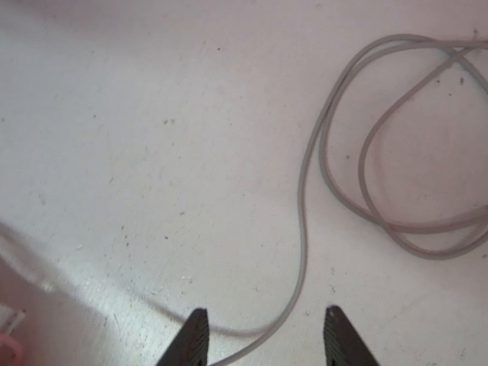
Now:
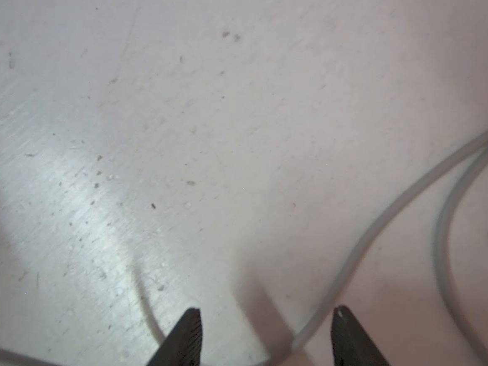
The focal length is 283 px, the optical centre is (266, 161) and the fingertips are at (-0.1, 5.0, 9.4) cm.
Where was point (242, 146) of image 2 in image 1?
[201, 178]
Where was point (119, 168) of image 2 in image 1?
[137, 227]
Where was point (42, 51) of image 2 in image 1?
[59, 184]
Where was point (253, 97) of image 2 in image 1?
[196, 149]
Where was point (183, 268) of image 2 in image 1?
[198, 262]
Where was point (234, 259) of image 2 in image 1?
[224, 242]
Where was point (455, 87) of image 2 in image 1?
[298, 91]
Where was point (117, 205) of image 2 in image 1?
[145, 248]
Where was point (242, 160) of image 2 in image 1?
[205, 186]
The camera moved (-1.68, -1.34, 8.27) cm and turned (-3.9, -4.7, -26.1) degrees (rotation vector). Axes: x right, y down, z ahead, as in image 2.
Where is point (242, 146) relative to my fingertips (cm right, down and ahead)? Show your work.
Match in image 1: (201, 178)
Lens distortion: small
With the camera's turn undone = (201, 178) rotated by (3.9, 4.7, 26.1) degrees = (228, 135)
Disparity in x = 228 - 242 = -14 px
Pixels from centre = 228 - 266 = -38 px
Depth = (focal length × move right - pixels from centre × move ahead) / disparity = (283 × (-1.68) - (-38) × 8.27) / (-14) = (-475.44 - (-314.26)) / (-14) = -161.18 / (-14) = 11.5 cm
Right of the camera = (x - centre x) × depth / focal length = (242 - 266) × 11.5 / 283 = -1.0 cm
Down from the camera = (y - centre y) × depth / focal length = (146 - 161) × 11.5 / 283 = -0.6 cm
From the fingertips = (right, down, depth) - fingertips = (-1.0, -0.6, 11.5) - (-0.1, 5.0, 9.4) = (-0.9, -5.6, 2.1) cm
Between the fingers? no
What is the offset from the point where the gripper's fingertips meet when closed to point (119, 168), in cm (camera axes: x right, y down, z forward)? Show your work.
Match in image 1: (137, 227)
Lens distortion: small
With the camera's turn undone = (137, 227) rotated by (3.9, 4.7, 26.1) degrees = (153, 150)
Disparity in x = 153 - 119 = 34 px
Pixels from centre = 153 - 266 = -113 px
Depth = (focal length × move right - pixels from centre × move ahead) / disparity = (283 × (-1.68) - (-113) × 8.27) / 34 = (-475.44 - (-934.51)) / 34 = 459.07 / 34 = 13.5 cm
Right of the camera = (x - centre x) × depth / focal length = (119 - 266) × 13.5 / 283 = -7.0 cm
Down from the camera = (y - centre y) × depth / focal length = (168 - 161) × 13.5 / 283 = 0.3 cm
From the fingertips = (right, down, depth) - fingertips = (-7.0, 0.3, 13.5) - (-0.1, 5.0, 9.4) = (-6.9, -4.7, 4.1) cm
Between the fingers? no
